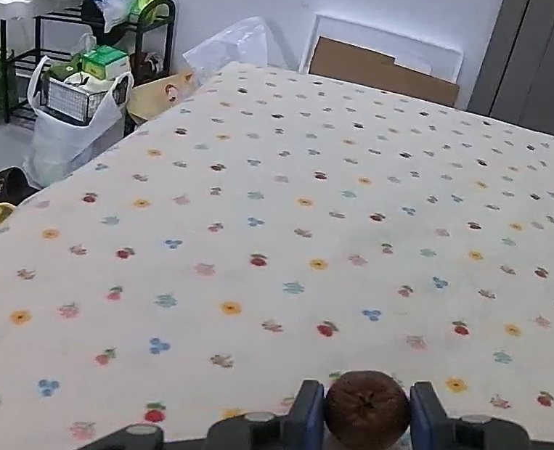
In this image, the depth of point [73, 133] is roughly 1.44 m.
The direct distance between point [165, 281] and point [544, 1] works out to 1.51 m.
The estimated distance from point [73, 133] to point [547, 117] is 1.38 m.
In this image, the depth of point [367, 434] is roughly 0.13 m.
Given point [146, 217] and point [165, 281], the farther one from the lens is point [146, 217].
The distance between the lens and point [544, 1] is 1.31 m.
